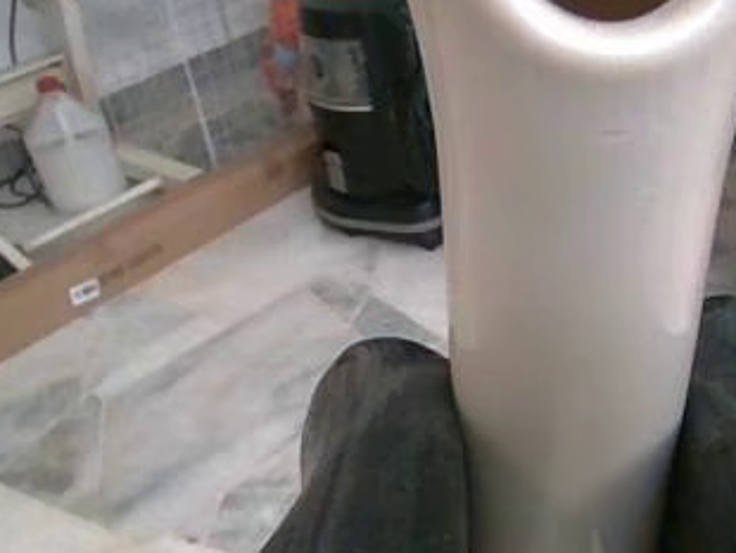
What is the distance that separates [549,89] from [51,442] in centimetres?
138.9

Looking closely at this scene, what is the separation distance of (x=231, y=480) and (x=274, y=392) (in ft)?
0.56

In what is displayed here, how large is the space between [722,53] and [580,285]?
1.9cm

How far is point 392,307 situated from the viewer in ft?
4.88

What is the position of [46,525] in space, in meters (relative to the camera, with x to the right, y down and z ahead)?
(-0.386, 0.304, 1.217)

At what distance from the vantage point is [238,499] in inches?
46.91

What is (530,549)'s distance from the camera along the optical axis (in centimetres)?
8.6

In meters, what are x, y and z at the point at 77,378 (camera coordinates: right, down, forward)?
(-0.419, 0.151, 1.476)

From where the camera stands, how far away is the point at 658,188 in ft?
0.22

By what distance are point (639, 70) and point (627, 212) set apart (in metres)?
0.01

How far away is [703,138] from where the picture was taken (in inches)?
2.58

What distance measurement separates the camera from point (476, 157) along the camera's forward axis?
0.07m

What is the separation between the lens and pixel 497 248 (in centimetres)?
7.1

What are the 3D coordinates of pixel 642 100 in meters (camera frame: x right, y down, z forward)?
(0.018, -0.011, 0.062)

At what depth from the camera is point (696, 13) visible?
0.06m

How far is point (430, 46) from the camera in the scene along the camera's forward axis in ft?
0.22
